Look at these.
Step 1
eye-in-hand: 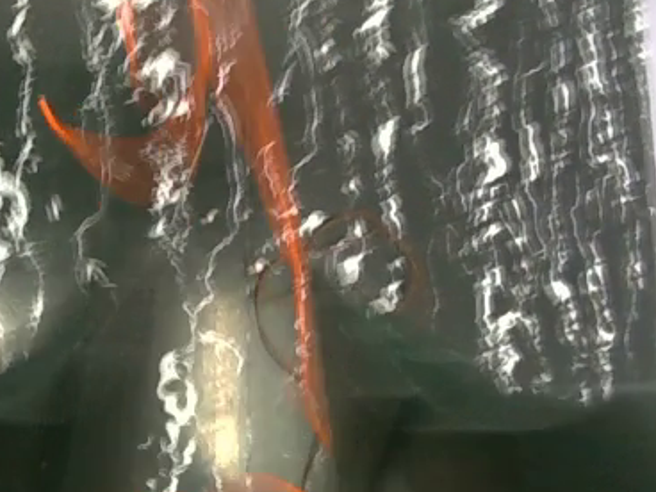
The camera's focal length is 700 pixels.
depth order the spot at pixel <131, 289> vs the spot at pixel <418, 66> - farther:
the spot at pixel <418, 66>
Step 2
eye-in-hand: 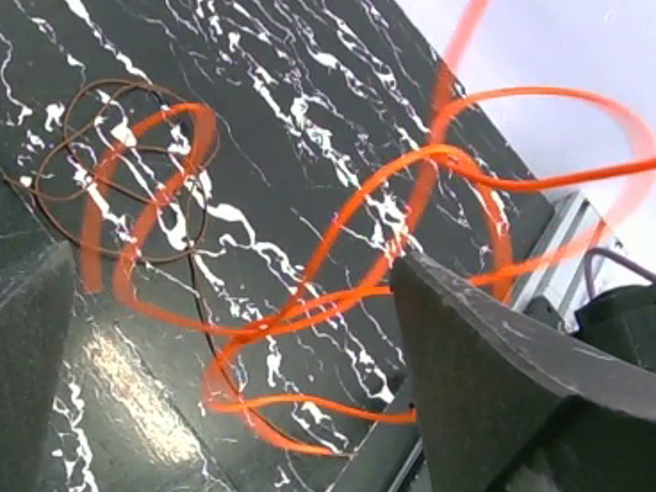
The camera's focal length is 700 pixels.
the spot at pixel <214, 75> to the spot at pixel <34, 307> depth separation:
407 mm
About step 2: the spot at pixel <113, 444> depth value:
361 mm
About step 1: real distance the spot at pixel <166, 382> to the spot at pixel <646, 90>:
622 mm
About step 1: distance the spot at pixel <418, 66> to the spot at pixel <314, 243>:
183 mm
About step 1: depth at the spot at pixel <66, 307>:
393 mm
